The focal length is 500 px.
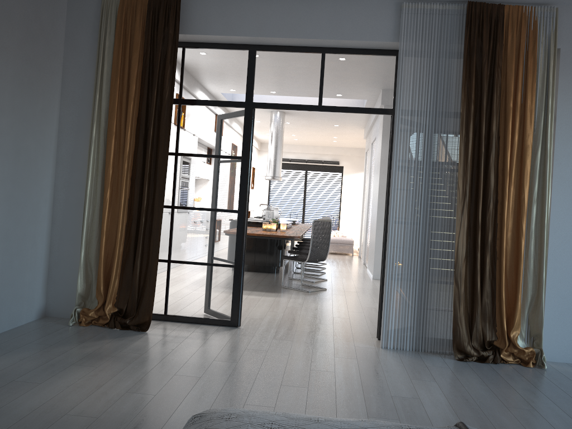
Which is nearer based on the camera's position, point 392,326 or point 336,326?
point 392,326

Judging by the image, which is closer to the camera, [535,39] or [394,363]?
[394,363]

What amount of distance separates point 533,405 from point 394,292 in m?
1.40

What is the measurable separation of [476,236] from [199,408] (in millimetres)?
2632

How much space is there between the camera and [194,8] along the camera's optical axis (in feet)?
15.0

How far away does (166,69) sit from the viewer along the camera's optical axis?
4.45 m

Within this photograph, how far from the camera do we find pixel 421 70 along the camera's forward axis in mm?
4337

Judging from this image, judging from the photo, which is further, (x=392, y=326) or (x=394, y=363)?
(x=392, y=326)

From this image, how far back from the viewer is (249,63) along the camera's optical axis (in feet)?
15.5

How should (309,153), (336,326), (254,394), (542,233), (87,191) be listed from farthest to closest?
(309,153)
(336,326)
(87,191)
(542,233)
(254,394)

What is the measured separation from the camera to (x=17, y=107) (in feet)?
13.3

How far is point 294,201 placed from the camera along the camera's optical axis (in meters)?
17.5

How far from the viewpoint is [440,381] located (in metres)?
3.55

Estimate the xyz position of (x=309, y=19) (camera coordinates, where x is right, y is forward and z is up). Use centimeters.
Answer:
(21, 448, 165)

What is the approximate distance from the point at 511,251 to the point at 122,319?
3.43 metres

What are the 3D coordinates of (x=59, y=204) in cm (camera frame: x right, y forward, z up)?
(-213, 466, -3)

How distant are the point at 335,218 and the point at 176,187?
1288 centimetres

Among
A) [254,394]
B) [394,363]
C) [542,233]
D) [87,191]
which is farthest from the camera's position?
[87,191]

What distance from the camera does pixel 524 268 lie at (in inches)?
166

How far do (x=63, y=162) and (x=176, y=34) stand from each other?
1594 millimetres

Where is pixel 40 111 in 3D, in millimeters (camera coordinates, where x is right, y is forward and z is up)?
(-2166, 4369, 795)

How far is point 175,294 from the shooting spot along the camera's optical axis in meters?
4.77

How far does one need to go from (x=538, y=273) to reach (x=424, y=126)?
5.14ft
